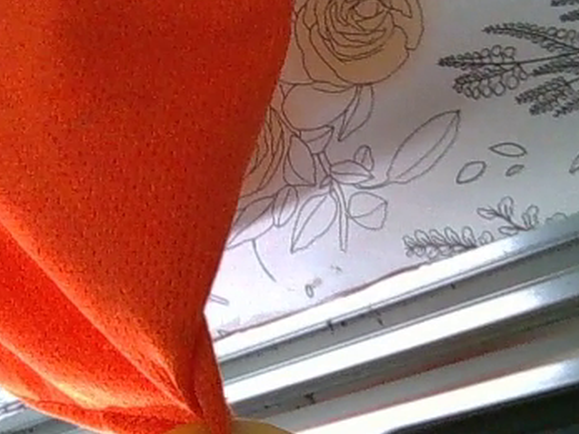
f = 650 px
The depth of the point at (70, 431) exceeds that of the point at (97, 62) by 79 millimetres.
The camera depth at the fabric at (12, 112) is 131 millimetres.
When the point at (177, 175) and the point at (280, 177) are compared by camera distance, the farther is the point at (280, 177).
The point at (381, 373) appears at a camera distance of 172 millimetres.
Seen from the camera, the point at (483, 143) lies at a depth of 141 millimetres.
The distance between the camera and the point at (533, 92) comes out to 135 millimetres.
